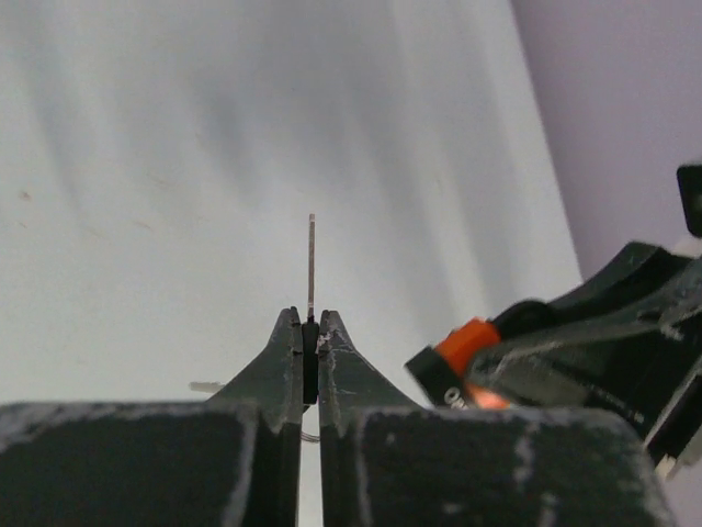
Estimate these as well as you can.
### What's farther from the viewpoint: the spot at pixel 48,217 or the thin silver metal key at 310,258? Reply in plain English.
Between the spot at pixel 48,217 and the thin silver metal key at 310,258, the more distant from the lens is the thin silver metal key at 310,258.

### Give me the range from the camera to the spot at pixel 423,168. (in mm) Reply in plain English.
Along the camera's viewing axis, the spot at pixel 423,168 is 438 mm out.

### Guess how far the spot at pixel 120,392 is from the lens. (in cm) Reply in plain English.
Relative to the camera, the spot at pixel 120,392 sits at a depth of 24.2 cm.

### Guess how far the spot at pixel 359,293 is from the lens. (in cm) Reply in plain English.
From the lens, the spot at pixel 359,293 is about 36.6 cm away.

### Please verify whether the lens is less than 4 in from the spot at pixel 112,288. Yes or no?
no

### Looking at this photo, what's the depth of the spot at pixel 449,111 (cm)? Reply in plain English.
The spot at pixel 449,111 appears at a camera distance of 47.5 cm.

